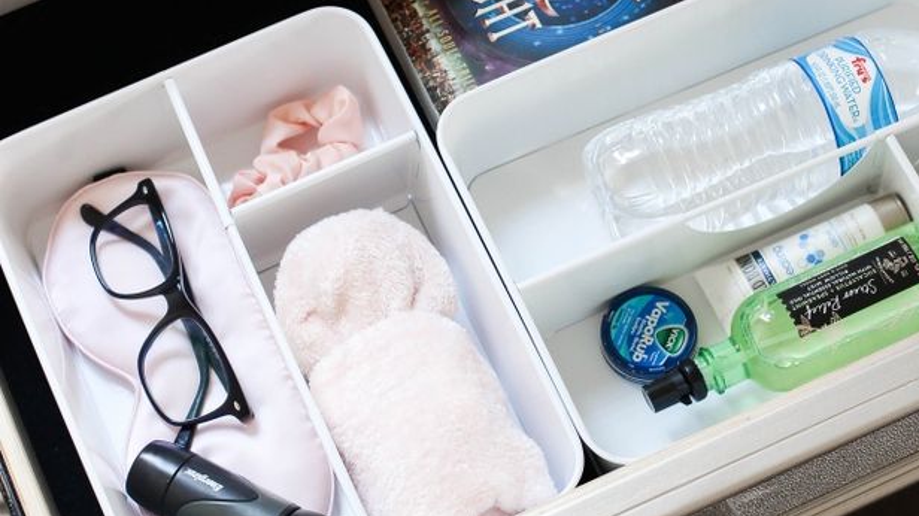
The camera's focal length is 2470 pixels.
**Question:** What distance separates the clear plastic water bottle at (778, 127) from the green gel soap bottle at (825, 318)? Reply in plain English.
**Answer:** Looks like 4.8 inches.

